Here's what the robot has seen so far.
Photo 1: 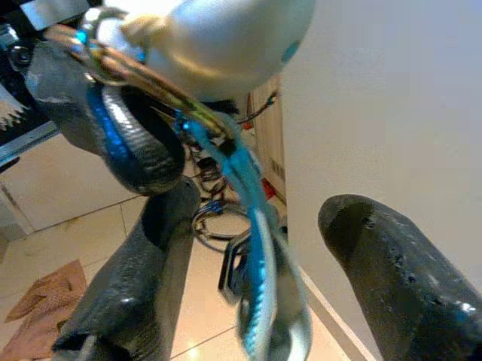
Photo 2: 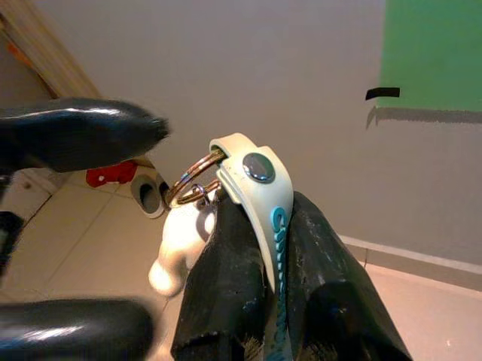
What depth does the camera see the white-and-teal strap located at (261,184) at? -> 7.4 cm.
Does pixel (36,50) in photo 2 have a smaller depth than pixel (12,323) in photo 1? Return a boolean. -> True
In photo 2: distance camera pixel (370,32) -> 38.6 cm.
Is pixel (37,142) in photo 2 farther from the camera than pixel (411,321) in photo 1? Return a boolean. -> True
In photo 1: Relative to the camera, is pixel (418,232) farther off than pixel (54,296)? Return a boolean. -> False
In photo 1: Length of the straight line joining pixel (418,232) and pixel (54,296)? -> 130.6 cm.
